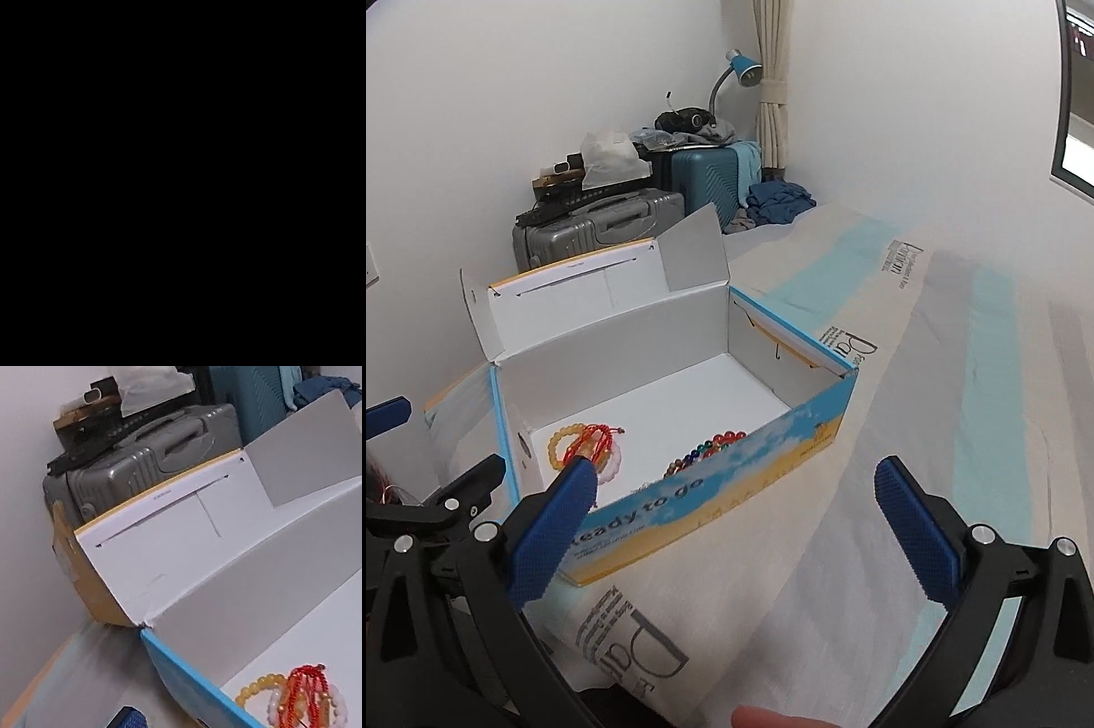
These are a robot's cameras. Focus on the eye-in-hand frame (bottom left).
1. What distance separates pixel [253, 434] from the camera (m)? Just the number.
0.972
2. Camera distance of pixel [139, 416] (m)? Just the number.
0.810
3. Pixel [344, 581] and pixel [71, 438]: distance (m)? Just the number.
0.649
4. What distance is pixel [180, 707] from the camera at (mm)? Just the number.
336
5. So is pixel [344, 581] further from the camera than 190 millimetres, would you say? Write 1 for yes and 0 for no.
1
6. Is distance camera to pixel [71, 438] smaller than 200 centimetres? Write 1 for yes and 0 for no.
1
